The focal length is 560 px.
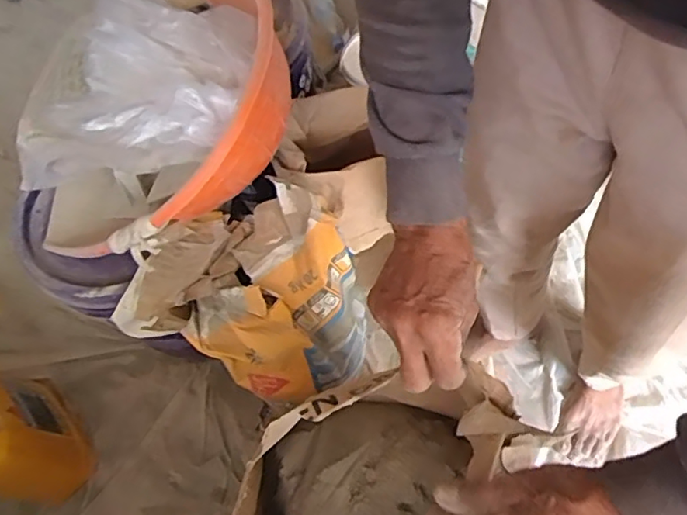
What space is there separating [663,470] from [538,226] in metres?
0.347

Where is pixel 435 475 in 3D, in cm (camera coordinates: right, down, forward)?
(8.5, 20.0, 51.0)

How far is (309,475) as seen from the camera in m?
0.539

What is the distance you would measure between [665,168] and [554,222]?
0.805 feet

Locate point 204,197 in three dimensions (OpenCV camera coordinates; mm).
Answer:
(-166, -73, 682)

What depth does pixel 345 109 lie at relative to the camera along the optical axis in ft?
3.080

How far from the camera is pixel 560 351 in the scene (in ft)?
3.274

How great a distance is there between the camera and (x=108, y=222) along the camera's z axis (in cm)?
82.1

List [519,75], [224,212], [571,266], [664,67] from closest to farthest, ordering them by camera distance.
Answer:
[664,67] < [519,75] < [224,212] < [571,266]

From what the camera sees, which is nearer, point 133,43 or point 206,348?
point 133,43

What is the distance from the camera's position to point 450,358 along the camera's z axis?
1.275ft

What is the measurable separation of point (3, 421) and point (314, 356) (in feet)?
1.551

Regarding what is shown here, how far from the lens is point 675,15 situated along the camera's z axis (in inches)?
11.34

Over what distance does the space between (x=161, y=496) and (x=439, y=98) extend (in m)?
0.880

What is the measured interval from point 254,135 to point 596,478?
539 millimetres

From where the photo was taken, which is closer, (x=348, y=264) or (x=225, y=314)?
(x=225, y=314)

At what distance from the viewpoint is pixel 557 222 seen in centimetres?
61.4

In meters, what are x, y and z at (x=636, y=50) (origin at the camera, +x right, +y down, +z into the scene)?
(0.181, -0.128, 0.331)

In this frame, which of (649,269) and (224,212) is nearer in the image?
(649,269)

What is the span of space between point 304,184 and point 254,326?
0.676 feet

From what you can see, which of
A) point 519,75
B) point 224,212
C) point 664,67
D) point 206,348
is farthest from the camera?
point 224,212

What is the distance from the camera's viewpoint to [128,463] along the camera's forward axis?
1010mm

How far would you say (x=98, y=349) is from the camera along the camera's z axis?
1.116 metres
